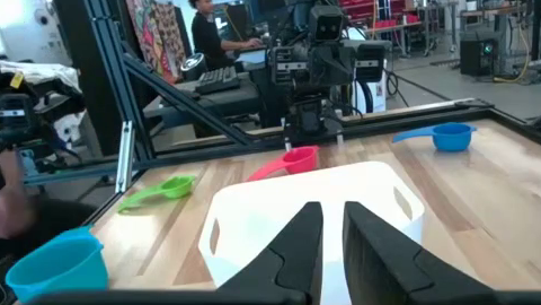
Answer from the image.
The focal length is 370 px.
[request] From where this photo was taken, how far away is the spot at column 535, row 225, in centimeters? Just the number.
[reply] 37.3
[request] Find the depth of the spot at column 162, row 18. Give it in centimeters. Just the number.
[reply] 450.5
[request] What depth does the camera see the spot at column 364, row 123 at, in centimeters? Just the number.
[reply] 79.6
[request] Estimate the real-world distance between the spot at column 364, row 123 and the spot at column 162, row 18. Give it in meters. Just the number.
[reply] 4.293
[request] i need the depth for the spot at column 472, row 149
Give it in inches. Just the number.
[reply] 23.2
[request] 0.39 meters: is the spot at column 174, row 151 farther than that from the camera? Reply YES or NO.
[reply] YES
